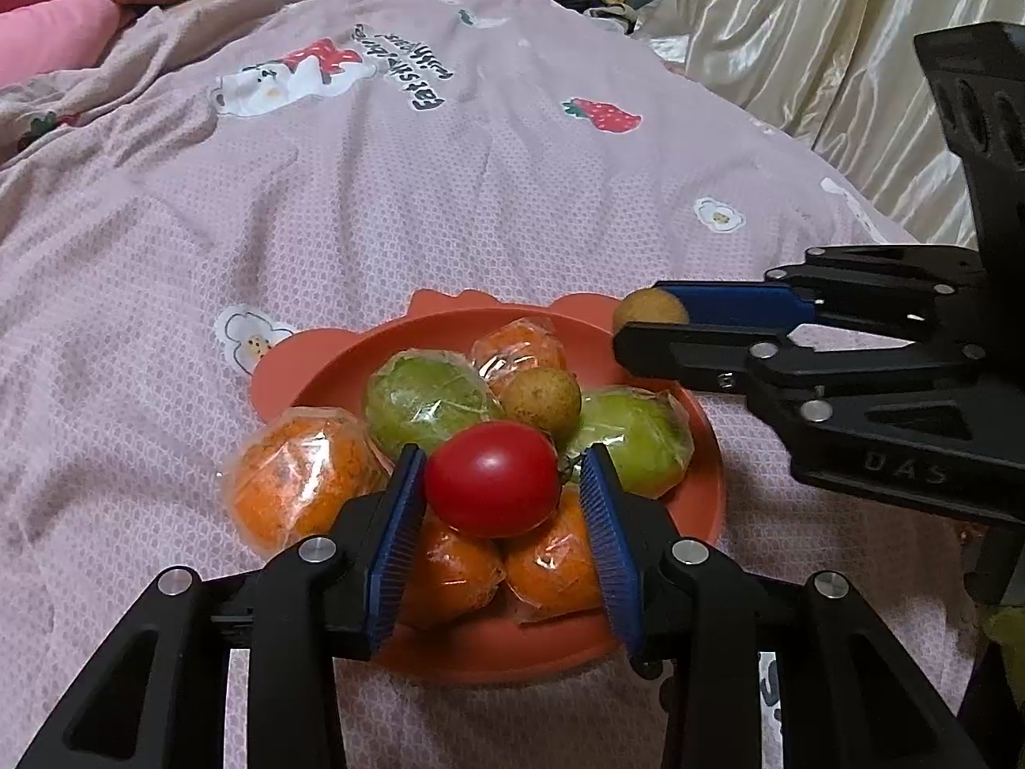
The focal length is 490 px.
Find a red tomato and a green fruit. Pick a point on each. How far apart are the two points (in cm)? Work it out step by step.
Red tomato: at (491, 481), depth ≈ 10.7 cm
Green fruit: at (645, 435), depth ≈ 14.7 cm
Difference in the image plane ≈ 4.7 cm
Depth difference = 14.7 - 10.7 = 4.0 cm
Total distance = √(difference in the image plane² + depth difference²) = √(4.7² + 4.0²) = 6.2 cm
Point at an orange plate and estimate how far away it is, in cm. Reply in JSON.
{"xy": [311, 367], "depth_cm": 15.9}
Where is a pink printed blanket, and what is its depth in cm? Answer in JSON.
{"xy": [276, 156], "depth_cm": 24.0}
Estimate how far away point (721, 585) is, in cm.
6.7
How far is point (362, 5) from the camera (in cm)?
50.3
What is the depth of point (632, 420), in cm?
15.0
